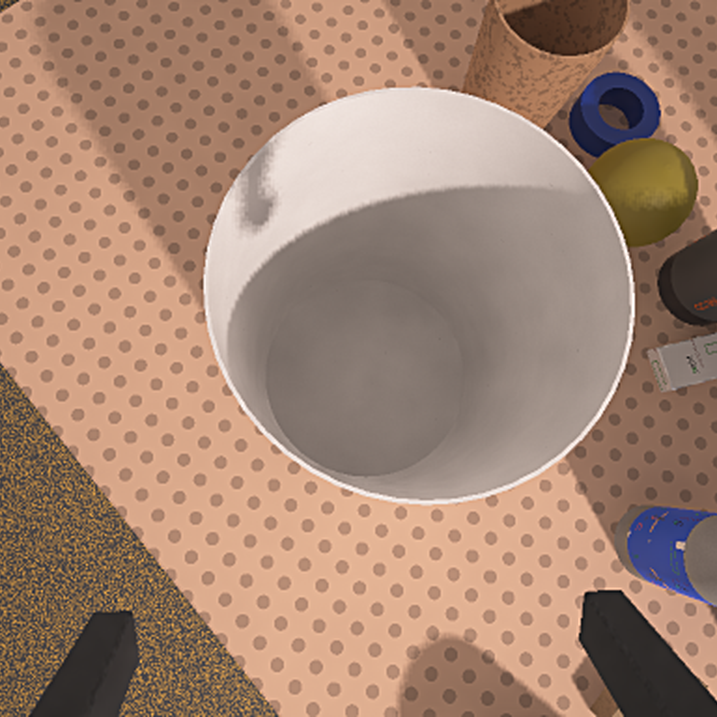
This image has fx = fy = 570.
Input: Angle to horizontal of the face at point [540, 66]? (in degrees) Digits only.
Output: 87
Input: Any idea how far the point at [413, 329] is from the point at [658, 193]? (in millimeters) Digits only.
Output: 162
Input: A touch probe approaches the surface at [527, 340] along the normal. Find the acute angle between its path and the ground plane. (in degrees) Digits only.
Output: 0
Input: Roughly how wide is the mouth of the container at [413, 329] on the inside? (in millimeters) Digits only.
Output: 132
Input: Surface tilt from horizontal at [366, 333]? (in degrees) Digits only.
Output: 0
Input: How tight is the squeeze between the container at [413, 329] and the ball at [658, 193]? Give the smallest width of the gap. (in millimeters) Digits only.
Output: 106
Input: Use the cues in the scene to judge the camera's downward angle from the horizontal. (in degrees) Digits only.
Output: 79
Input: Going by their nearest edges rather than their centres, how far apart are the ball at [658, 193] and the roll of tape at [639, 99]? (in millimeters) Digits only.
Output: 12
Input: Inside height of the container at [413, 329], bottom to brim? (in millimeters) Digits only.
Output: 189
